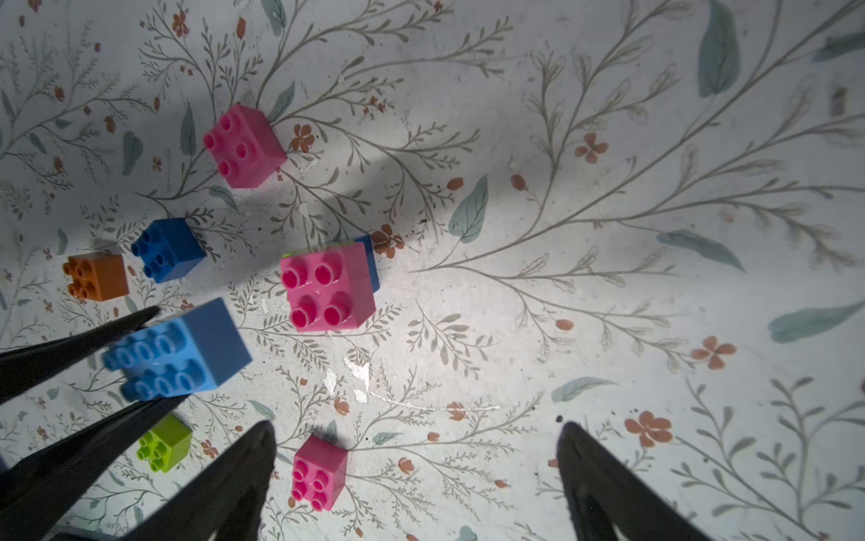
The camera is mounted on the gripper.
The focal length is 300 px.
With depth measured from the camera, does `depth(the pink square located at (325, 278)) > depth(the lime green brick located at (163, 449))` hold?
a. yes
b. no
b.

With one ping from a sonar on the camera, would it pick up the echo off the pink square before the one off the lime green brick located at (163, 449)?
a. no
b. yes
b.

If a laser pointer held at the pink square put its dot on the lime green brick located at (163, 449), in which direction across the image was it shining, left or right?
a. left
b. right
a.

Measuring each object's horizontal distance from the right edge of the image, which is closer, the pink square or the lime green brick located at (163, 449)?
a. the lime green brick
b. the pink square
b.

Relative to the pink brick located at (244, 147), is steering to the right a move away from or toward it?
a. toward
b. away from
b.

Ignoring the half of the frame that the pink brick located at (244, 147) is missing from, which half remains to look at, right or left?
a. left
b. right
a.

